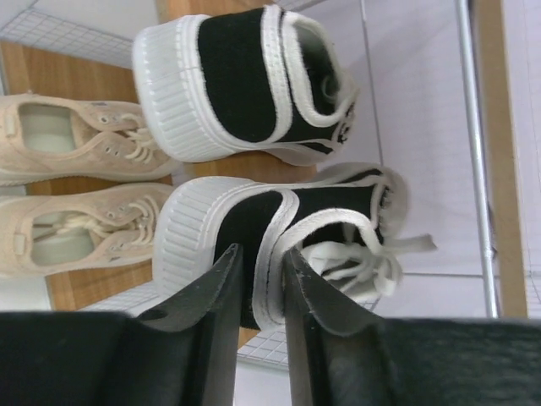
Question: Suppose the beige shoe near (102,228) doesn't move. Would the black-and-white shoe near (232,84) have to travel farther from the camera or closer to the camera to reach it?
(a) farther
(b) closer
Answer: a

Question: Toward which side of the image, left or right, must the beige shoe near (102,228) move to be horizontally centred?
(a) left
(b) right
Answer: b

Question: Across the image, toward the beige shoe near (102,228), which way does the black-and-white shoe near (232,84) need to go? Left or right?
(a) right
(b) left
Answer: b

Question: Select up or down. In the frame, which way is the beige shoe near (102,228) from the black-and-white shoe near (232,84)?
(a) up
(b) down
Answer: b

